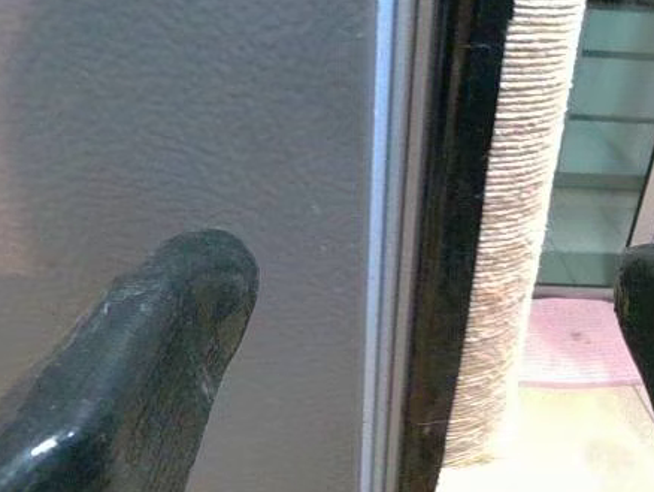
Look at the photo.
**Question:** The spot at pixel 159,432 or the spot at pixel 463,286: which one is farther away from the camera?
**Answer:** The spot at pixel 463,286.

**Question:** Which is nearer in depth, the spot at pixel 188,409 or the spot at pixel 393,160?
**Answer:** The spot at pixel 188,409.

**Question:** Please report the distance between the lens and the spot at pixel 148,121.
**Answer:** Approx. 12.2 cm.

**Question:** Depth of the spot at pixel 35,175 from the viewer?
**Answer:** Approx. 13.2 cm.

